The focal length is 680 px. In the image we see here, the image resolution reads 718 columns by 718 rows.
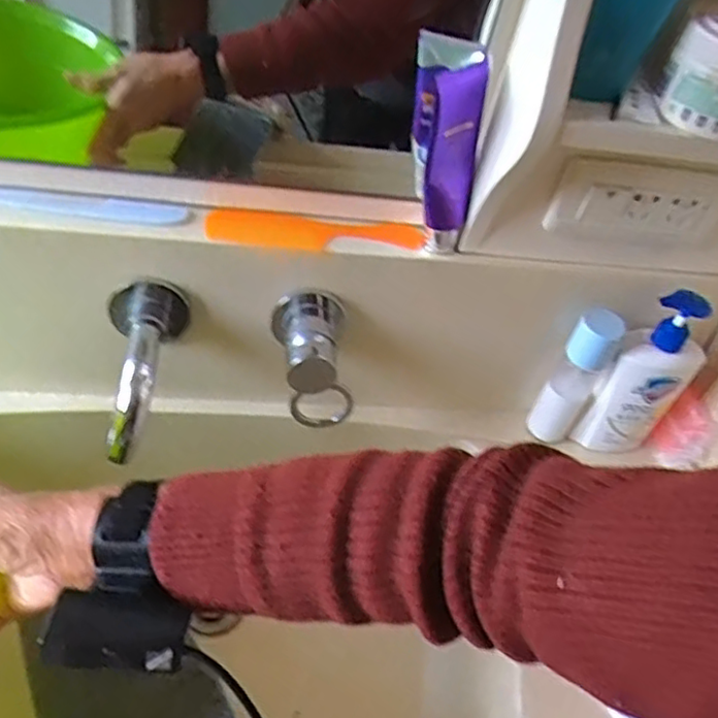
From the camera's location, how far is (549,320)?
0.65 metres

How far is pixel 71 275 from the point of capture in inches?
22.38

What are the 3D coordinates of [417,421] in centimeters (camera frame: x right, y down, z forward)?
(6.0, 6.5, 70.9)

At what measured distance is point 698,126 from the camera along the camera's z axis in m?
0.46

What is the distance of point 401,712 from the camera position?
66.2 cm

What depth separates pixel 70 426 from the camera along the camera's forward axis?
661 mm

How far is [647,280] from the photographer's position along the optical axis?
63.2cm

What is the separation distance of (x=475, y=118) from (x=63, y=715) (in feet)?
1.72

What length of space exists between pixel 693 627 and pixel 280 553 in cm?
19.4

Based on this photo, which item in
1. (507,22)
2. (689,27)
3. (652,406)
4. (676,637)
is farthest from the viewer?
(652,406)

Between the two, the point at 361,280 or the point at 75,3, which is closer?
the point at 361,280

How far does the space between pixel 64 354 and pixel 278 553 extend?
368 mm

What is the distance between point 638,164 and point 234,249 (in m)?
0.32

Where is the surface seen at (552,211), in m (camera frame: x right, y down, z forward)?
(0.161, -0.122, 0.569)

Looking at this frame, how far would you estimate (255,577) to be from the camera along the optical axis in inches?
13.92

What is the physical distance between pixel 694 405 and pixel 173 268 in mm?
514

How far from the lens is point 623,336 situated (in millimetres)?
622

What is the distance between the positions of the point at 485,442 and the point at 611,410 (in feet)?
0.43

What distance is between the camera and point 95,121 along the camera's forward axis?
72.5cm

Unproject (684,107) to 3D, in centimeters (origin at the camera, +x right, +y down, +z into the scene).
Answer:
(21.5, -16.6, 45.3)

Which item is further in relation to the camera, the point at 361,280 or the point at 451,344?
the point at 451,344

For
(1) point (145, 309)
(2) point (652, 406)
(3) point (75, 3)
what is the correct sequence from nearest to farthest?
(1) point (145, 309) → (2) point (652, 406) → (3) point (75, 3)
